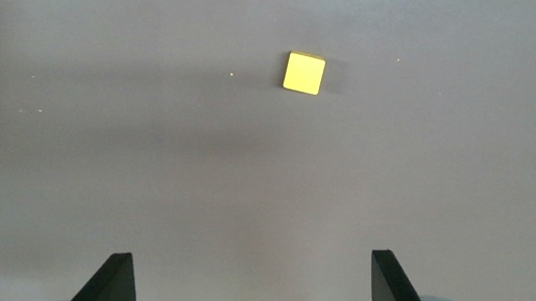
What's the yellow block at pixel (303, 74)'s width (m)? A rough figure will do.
Maybe 0.05 m.
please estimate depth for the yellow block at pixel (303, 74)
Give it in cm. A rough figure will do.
Depth: 55 cm.
